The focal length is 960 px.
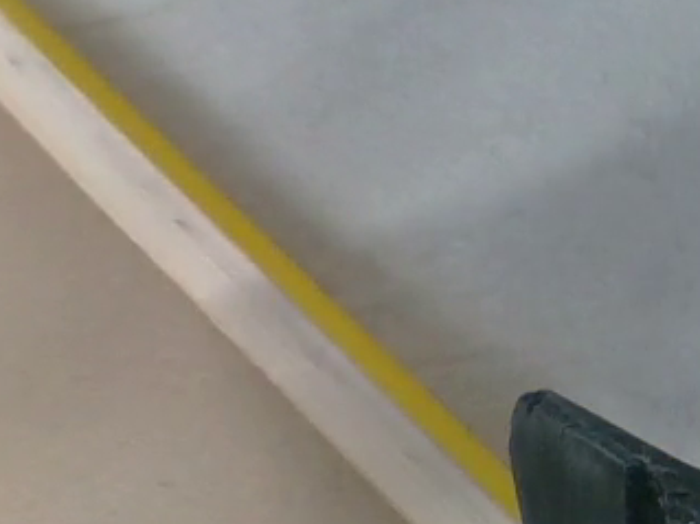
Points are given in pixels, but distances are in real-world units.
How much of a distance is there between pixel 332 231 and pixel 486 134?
0.035 metres

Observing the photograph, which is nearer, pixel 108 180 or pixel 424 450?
pixel 424 450

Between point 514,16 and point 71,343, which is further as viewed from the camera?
point 71,343

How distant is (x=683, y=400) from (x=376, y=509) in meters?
0.061

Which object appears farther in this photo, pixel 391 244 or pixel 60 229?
pixel 60 229

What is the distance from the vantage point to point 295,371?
185 mm

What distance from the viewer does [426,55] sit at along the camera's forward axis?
18.8 cm

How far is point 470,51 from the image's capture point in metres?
0.186

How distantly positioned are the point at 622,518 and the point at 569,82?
9.3 centimetres

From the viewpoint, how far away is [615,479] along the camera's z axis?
112 mm

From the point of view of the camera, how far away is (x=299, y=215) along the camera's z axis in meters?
0.196

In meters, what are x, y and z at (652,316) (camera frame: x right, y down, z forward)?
(0.053, 0.010, 0.175)

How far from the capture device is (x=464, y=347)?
7.31 inches

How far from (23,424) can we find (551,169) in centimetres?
13.2

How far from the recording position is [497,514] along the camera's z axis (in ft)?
0.566

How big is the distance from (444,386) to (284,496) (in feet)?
0.136

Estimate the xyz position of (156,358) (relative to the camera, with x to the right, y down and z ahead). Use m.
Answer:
(-0.043, 0.021, 0.206)

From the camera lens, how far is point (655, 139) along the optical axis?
175 millimetres

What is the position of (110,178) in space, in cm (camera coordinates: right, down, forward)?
(-5.0, -1.7, 19.7)

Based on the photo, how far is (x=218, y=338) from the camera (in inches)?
7.91

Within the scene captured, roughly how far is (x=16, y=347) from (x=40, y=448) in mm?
25
